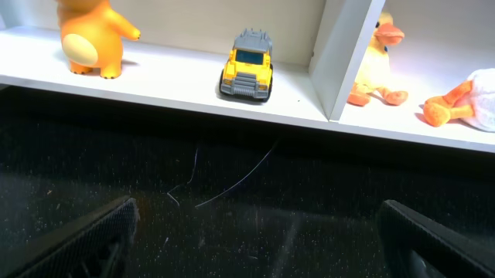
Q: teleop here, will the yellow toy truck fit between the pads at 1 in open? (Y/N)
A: N
